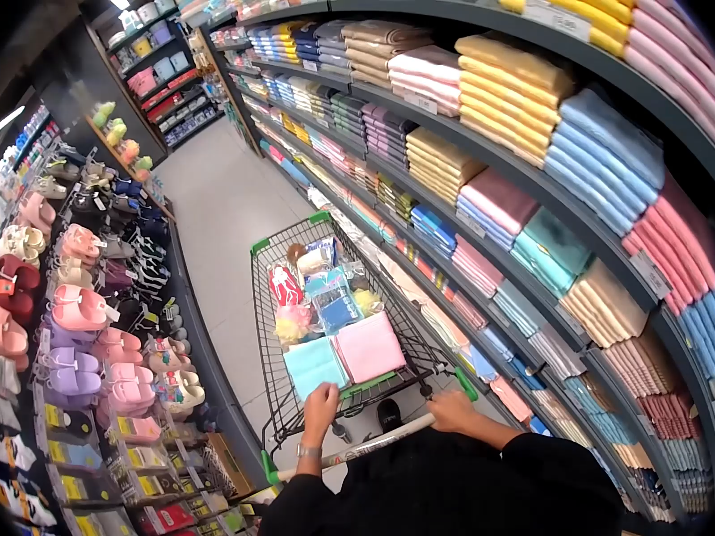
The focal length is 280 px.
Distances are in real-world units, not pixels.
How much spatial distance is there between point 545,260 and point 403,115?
49.6cm

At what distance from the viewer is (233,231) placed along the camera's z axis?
2115mm

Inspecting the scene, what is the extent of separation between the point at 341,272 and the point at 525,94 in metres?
0.808

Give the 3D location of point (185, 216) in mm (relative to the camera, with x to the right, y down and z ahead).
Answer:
(-1771, -544, 2408)

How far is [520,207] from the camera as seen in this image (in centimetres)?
59.3

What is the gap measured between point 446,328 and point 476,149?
0.942 m

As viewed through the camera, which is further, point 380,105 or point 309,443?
point 380,105

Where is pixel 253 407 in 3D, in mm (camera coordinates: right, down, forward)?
(-658, 875, 1490)

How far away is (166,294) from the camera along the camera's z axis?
5.803ft

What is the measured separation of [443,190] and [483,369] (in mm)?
894

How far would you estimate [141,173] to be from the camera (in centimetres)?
188.8

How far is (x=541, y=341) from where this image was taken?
0.691 meters

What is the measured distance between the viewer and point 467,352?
1.209m

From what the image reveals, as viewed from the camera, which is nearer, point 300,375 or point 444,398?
point 444,398

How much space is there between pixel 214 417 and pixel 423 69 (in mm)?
1880

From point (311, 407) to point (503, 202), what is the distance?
657 mm

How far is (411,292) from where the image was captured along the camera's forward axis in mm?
1361

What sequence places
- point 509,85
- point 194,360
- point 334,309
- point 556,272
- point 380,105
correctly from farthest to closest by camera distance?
point 194,360 → point 334,309 → point 380,105 → point 556,272 → point 509,85

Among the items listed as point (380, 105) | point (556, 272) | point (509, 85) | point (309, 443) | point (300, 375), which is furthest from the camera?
point (300, 375)

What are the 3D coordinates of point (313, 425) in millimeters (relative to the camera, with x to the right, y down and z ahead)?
(-87, 315, 481)

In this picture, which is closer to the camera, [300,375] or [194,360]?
[300,375]

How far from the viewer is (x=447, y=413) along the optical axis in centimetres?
47.9

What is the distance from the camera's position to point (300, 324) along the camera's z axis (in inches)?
34.87
